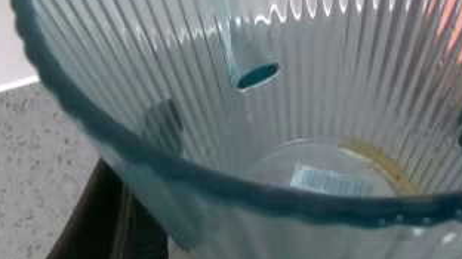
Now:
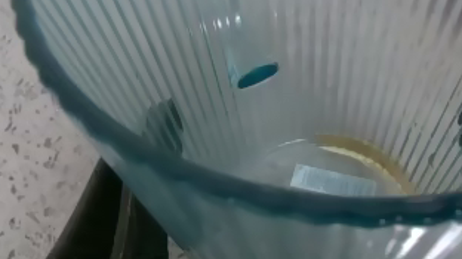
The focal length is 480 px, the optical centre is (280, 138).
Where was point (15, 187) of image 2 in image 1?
hidden
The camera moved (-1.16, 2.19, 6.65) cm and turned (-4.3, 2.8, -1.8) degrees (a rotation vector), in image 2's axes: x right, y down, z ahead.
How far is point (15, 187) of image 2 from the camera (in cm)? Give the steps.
Same point in image 1: hidden, so can't triangulate
Depth by eye ≈ 18.1 cm
